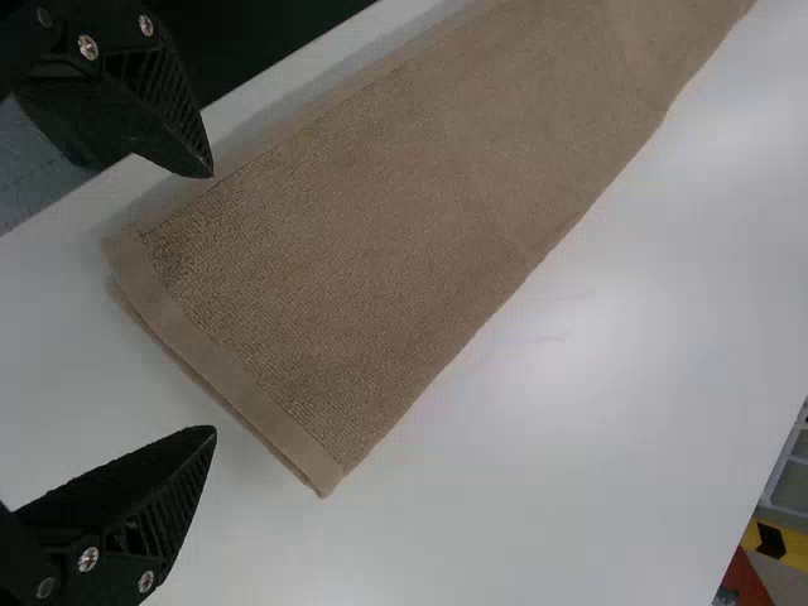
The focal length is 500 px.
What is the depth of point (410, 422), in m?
0.306
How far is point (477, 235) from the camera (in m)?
0.333
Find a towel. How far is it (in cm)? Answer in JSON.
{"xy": [405, 226], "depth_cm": 30.5}
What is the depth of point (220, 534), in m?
0.252
